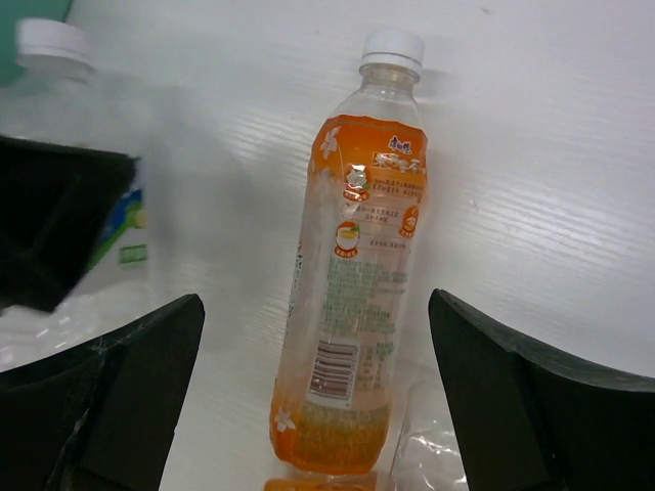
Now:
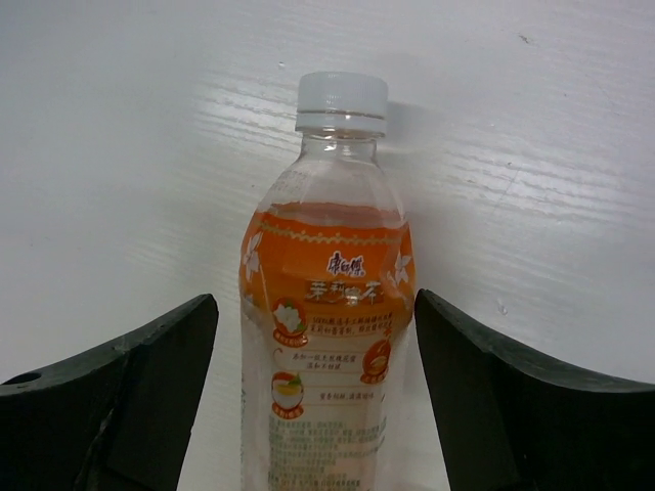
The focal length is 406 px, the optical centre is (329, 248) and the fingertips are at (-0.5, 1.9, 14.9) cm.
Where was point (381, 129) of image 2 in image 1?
[418, 71]
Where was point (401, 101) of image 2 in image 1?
[430, 68]
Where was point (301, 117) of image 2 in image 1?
[366, 58]
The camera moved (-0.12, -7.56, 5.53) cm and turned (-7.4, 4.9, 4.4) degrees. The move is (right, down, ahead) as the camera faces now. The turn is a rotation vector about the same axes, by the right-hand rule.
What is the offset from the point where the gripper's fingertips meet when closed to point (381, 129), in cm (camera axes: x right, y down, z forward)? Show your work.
Same point in image 1: (418, 71)
Lens distortion: small
With the camera's turn undone = (418, 71) rotated by (7.4, -4.9, -4.4) degrees = (370, 2)
Shift in y = 2 - 129 = -127 px
Pixels from centre = 2 - 248 = -246 px
Depth = (focal length · move down - pixels from centre · move ahead) / shift = (406 · (-7.56) - (-246) · 5.53) / (-127) = (-3069.36 - (-1360.38)) / (-127) = -1708.98 / (-127) = 13.5 cm
Right of the camera = (x - centre x) · depth / focal length = (381 - 329) · 13.5 / 406 = 1.7 cm
Down from the camera = (y - centre y) · depth / focal length = (129 - 248) · 13.5 / 406 = -4.0 cm
Offset = (right, down, depth) - fingertips = (1.7, -4.0, 13.5) - (-0.5, 1.9, 14.9) = (2.2, -5.9, -1.4) cm
Would the fingertips close on that exact spot? no
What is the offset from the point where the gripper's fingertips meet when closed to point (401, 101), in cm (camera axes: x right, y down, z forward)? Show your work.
Same point in image 1: (430, 68)
Lens distortion: small
With the camera's turn undone = (430, 68) rotated by (7.4, -4.9, -4.4) degrees = (383, -2)
Shift in y = -2 - 101 = -103 px
Pixels from centre = -2 - 248 = -250 px
Depth = (focal length · move down - pixels from centre · move ahead) / shift = (406 · (-7.56) - (-250) · 5.53) / (-103) = (-3069.36 - (-1382.5)) / (-103) = -1686.86 / (-103) = 16.4 cm
Right of the camera = (x - centre x) · depth / focal length = (401 - 329) · 16.4 / 406 = 2.9 cm
Down from the camera = (y - centre y) · depth / focal length = (101 - 248) · 16.4 / 406 = -5.9 cm
Offset = (right, down, depth) - fingertips = (2.9, -5.9, 16.4) - (-0.5, 1.9, 14.9) = (3.4, -7.8, 1.5) cm
Would the fingertips close on that exact spot? no
